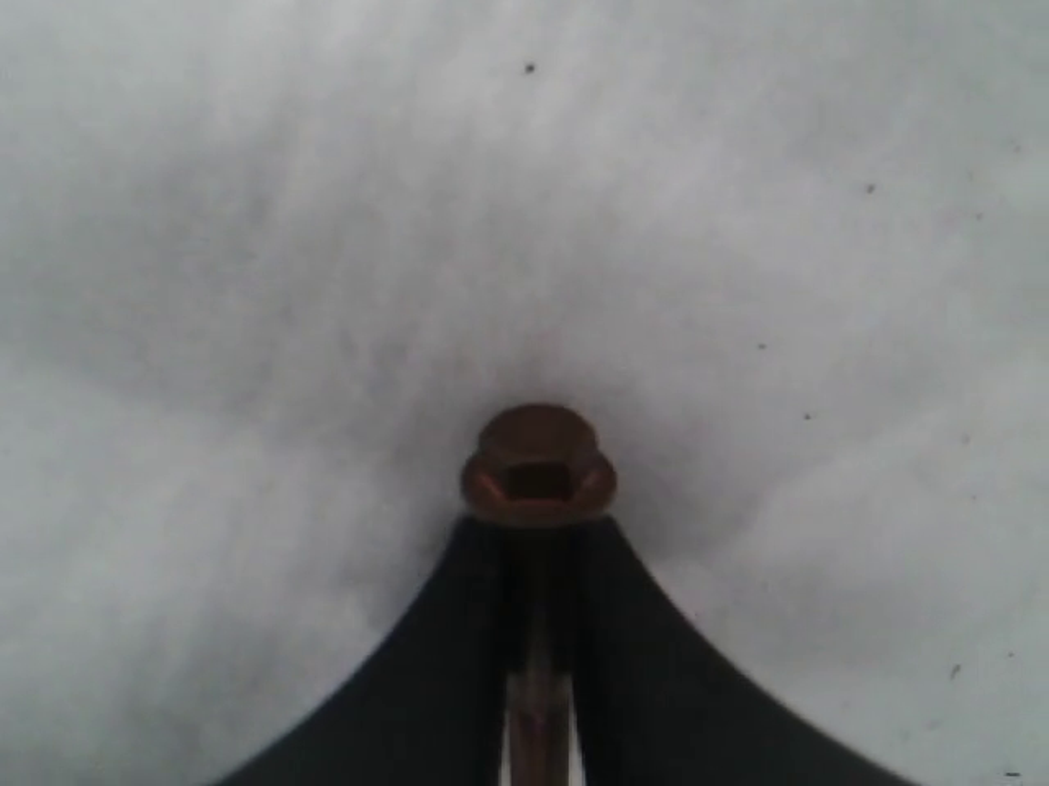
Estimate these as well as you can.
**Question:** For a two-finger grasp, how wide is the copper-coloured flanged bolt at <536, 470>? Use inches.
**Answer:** 0.8 inches.

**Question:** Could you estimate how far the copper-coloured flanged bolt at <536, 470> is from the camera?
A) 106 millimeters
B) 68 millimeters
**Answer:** A)

